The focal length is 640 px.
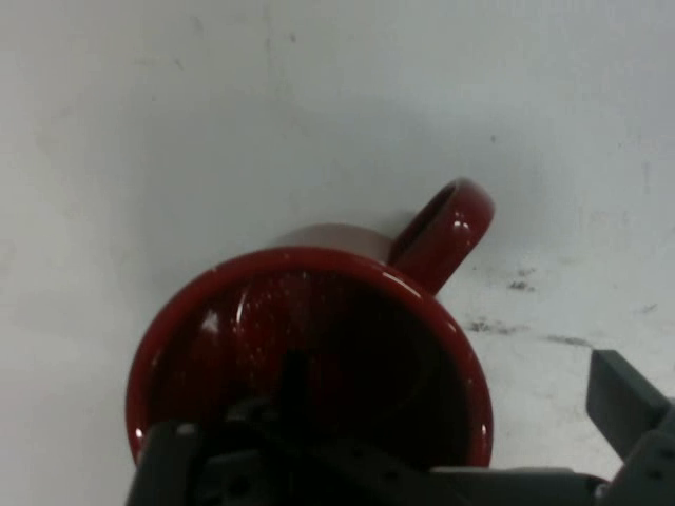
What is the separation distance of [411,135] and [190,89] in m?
0.082

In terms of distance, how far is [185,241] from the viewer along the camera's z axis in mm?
248

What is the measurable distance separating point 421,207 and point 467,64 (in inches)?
2.06

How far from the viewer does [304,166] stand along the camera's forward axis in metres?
0.237

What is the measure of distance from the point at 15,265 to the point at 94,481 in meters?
0.099

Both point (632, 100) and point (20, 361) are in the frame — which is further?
point (20, 361)

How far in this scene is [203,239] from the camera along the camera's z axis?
0.812 feet

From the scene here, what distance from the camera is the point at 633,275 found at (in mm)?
235

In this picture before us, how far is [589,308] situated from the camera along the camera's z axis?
0.786 feet

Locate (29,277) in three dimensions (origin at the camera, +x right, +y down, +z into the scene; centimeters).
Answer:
(-12.3, 1.0, 25.7)

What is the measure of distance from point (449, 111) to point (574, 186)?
0.052 metres

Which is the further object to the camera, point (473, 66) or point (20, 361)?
point (20, 361)

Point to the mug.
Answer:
(317, 337)

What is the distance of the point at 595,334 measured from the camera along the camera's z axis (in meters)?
0.242

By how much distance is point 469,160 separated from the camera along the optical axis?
0.231 meters

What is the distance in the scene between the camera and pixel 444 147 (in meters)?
0.231

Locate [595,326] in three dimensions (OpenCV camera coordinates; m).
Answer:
(0.096, 0.028, 0.241)
